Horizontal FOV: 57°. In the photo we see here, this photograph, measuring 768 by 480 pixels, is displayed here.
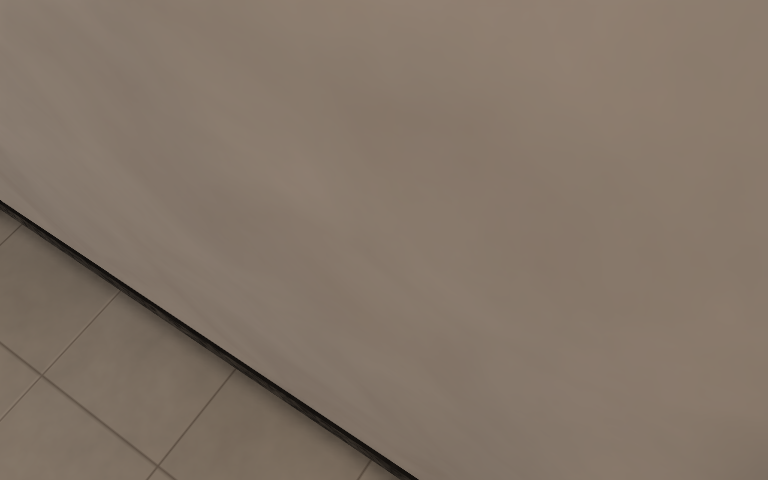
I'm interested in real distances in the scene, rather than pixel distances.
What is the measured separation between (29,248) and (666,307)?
2119mm

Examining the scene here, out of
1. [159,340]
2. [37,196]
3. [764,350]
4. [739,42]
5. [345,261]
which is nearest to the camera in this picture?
[739,42]

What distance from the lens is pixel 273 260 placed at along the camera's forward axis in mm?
975

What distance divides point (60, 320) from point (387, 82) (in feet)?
6.029

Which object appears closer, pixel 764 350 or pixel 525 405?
pixel 764 350

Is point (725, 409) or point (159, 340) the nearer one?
point (725, 409)

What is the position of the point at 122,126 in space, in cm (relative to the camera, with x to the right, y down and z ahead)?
(-33.8, -14.7, 91.2)

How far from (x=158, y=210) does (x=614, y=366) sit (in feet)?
2.561

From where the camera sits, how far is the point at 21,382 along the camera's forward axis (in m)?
1.945

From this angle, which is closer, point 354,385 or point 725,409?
point 725,409

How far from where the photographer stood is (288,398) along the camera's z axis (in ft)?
5.803

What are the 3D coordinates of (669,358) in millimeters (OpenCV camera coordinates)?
(224, 93, 553)

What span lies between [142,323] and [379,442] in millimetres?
838

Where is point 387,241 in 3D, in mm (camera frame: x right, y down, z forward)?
(3, 1, 699)

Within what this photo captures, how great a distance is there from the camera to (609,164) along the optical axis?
0.422 meters

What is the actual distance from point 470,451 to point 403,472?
536 mm

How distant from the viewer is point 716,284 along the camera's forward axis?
449 millimetres

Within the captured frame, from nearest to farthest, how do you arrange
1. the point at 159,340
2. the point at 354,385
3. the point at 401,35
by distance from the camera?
1. the point at 401,35
2. the point at 354,385
3. the point at 159,340

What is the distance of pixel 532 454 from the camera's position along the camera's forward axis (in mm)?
959

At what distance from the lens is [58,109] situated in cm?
102.6

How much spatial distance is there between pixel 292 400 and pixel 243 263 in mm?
769

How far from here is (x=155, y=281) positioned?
1.660 meters

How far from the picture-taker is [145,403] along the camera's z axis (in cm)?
187.9
